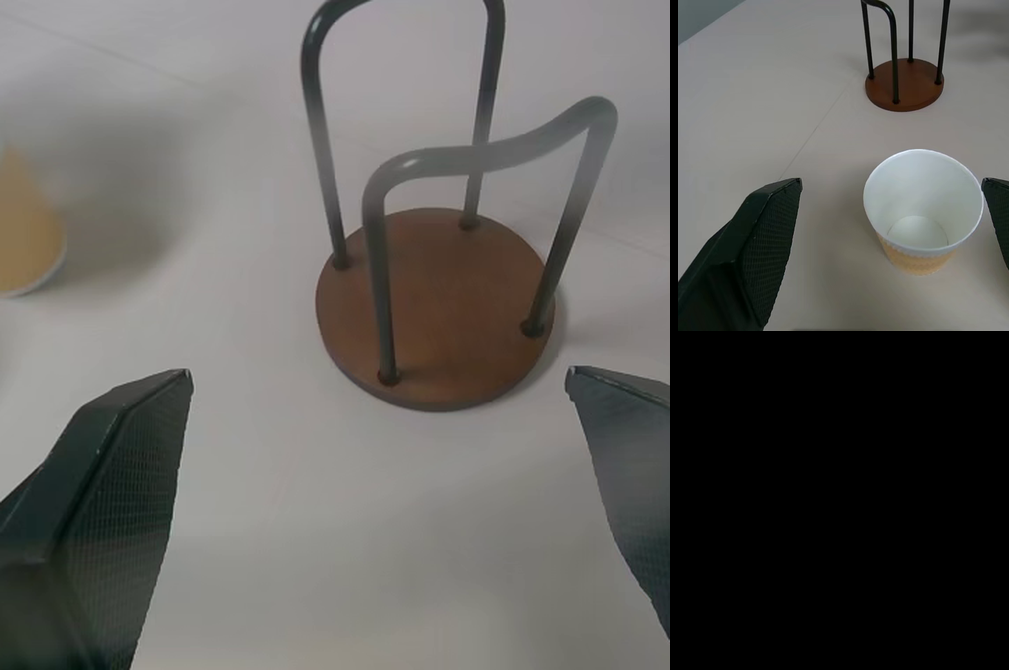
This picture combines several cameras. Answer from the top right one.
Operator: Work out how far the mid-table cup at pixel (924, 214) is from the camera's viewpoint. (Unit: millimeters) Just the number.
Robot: 234
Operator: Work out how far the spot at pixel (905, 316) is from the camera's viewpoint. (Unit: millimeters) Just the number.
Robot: 203
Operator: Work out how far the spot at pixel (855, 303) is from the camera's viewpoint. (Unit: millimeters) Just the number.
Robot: 215
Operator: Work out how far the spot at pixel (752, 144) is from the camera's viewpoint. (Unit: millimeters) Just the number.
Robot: 350
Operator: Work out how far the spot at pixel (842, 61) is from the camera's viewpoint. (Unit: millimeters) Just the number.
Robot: 426
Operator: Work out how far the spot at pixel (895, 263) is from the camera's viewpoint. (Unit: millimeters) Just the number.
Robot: 215
